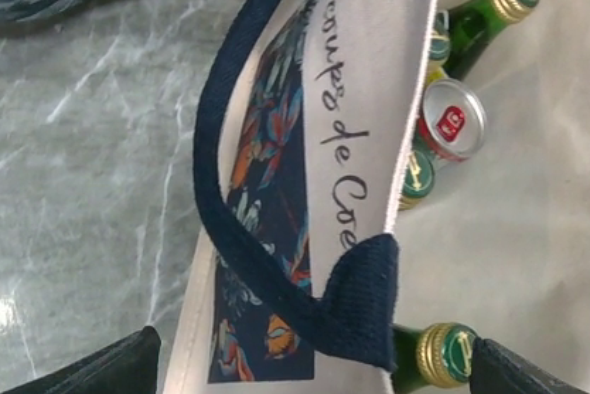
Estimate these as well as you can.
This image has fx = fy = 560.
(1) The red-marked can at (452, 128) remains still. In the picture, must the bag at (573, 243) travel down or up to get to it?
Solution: up
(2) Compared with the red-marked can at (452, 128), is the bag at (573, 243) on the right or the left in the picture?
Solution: right
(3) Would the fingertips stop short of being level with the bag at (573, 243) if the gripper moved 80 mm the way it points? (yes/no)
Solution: yes
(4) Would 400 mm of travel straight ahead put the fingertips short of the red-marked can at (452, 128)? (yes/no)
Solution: no
